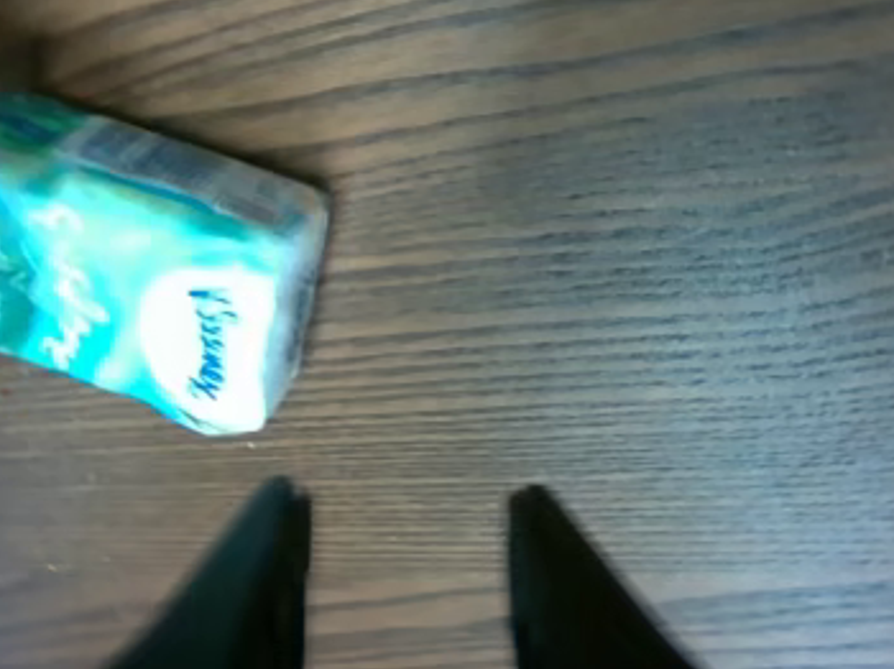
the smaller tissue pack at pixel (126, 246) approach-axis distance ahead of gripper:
6.0 cm.
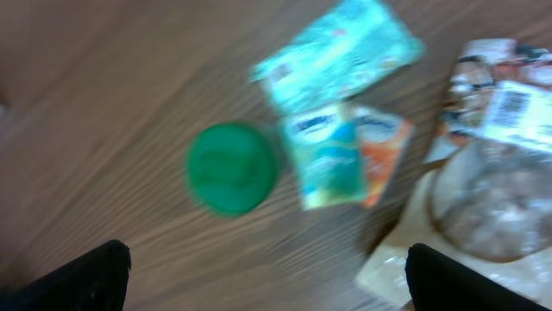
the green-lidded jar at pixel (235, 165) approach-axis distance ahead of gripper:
10.0 cm.
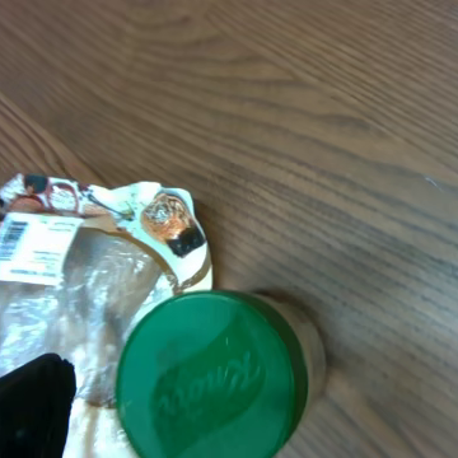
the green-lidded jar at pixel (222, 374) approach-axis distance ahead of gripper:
3.4 cm.
